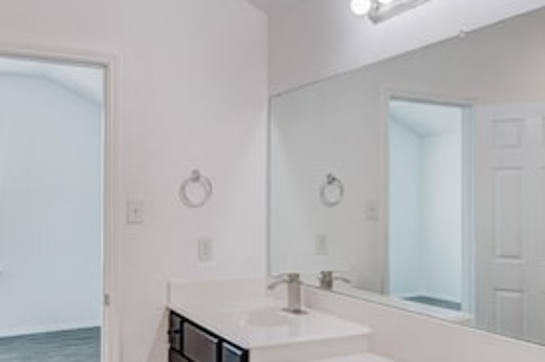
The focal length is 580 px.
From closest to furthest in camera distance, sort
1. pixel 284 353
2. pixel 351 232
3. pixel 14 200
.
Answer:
pixel 284 353, pixel 351 232, pixel 14 200

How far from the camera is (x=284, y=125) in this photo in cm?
298

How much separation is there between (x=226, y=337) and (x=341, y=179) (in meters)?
0.90

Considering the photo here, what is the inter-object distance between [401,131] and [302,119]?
27.5 inches

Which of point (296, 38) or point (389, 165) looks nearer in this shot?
point (389, 165)

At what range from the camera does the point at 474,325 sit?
1.86 meters

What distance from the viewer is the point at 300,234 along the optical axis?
2849 mm

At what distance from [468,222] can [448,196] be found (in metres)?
0.14

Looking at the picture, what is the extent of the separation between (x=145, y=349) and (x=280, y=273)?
746 mm

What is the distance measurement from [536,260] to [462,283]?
0.30 meters

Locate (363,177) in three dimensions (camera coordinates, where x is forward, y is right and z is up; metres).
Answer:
(2.52, 0.40, 0.02)

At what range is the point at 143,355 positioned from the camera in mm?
2767

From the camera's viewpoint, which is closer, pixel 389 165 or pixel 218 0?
pixel 389 165

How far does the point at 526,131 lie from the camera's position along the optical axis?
176cm

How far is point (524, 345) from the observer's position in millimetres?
1679

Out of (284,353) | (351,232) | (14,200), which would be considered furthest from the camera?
(14,200)

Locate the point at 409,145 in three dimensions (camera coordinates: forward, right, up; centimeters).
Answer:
(224, 53, 14)

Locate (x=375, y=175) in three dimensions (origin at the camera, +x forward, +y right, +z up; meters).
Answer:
(2.44, 0.44, 0.03)

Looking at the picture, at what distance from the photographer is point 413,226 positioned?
222 cm

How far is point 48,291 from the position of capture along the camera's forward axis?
5829mm

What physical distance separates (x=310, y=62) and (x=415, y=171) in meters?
0.83

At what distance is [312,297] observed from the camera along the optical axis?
2.74 meters
